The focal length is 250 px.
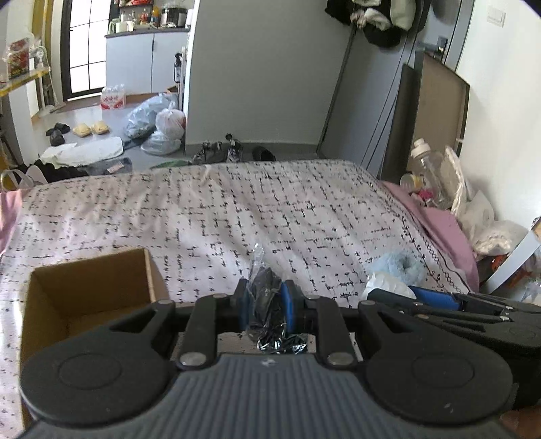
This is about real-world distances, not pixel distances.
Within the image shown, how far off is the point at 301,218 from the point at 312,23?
51.88 inches

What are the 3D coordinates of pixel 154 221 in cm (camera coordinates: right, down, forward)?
(-20.1, -0.8, 41.9)

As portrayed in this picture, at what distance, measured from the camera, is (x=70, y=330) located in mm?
231

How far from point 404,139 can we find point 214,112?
109.5 centimetres

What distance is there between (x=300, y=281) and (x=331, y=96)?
4.978ft

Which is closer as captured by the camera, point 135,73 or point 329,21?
point 329,21

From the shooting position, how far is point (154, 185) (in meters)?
0.48

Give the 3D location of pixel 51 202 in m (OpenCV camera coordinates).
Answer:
(-0.458, -0.051, 0.386)

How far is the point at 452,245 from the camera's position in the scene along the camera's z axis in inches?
19.98

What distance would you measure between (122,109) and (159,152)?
1.08 metres

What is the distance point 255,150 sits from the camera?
1.55m

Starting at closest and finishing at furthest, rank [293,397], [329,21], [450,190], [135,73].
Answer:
[293,397], [450,190], [329,21], [135,73]

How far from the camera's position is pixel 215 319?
0.275ft

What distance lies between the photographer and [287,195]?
52.8 centimetres

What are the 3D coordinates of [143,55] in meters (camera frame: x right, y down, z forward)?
(-1.188, -1.636, 1.791)

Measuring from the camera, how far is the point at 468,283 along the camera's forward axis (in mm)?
442

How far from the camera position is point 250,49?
1139mm

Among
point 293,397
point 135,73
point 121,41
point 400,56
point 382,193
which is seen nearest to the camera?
point 293,397

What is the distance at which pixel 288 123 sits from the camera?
1.57m

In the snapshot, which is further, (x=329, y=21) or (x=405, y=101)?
(x=329, y=21)

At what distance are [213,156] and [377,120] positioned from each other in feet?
3.09

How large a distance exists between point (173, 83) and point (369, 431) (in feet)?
8.94
